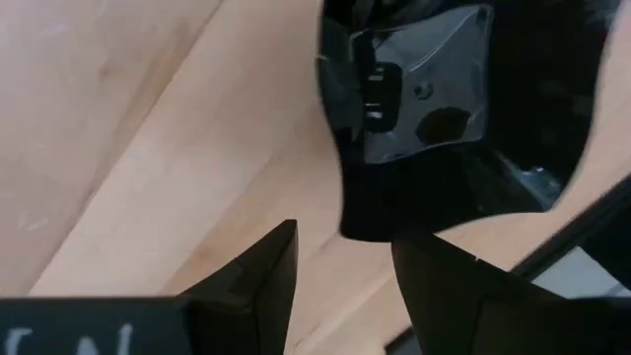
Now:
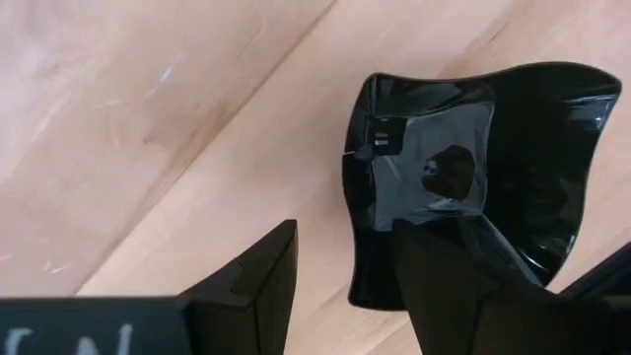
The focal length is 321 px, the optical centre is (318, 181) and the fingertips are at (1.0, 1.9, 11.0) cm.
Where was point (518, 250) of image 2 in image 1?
[525, 169]
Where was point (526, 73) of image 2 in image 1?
out of view
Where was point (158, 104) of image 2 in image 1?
[110, 26]
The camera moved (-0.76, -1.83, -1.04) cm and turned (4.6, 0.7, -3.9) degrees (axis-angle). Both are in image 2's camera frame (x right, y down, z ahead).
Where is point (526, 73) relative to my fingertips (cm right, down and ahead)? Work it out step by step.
In image 1: out of view, so can't triangulate
Estimated depth ~ 9.4 cm
Right of the camera = (x - centre x) * depth / focal length = (526 - 318) * 9.4 / 321 = 6.1 cm
Down from the camera = (y - centre y) * depth / focal length = (73 - 181) * 9.4 / 321 = -3.2 cm
Offset = (right, down, depth) - fingertips = (6.1, -3.2, 9.4) - (1.0, 1.9, 11.0) = (5.1, -5.1, -1.6) cm
Would the fingertips close on that exact spot? no
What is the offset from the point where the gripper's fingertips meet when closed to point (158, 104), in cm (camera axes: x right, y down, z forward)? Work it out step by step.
In image 1: (110, 26)
Lens distortion: small
Corrected for the turn = (110, 26) rotated by (-4.6, -0.7, 3.9) degrees = (122, 42)
Shift in y = 42 - 104 = -62 px
Pixels from centre = 42 - 181 = -139 px
Depth = (focal length * move down - pixels from centre * move ahead) / shift = (321 * (-1.83) - (-139) * (-1.04)) / (-62) = (-587.43 - 144.56) / (-62) = -731.99 / (-62) = 11.8 cm
Right of the camera = (x - centre x) * depth / focal length = (158 - 318) * 11.8 / 321 = -5.9 cm
Down from the camera = (y - centre y) * depth / focal length = (104 - 181) * 11.8 / 321 = -2.8 cm
Offset = (right, down, depth) - fingertips = (-5.9, -2.8, 11.8) - (1.0, 1.9, 11.0) = (-6.9, -4.7, 0.8) cm
Would the fingertips close on that exact spot? no
